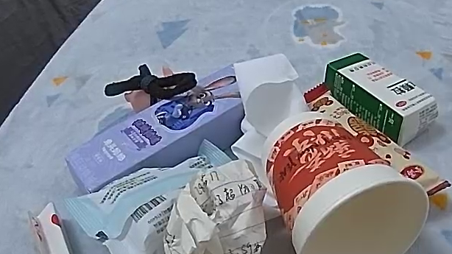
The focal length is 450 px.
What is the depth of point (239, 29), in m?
0.427
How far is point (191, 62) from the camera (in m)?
0.393
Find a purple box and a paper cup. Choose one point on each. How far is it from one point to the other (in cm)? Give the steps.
Purple box: pixel (163, 135), depth: about 28.0 cm
Paper cup: pixel (351, 211), depth: about 20.4 cm
Gap in the image plane: about 11.2 cm
Depth gap = 28.0 - 20.4 = 7.6 cm
Total distance = sqrt(gap in the image plane^2 + depth gap^2) = sqrt(11.2^2 + 7.6^2) = 13.5 cm
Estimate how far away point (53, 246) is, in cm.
24.6
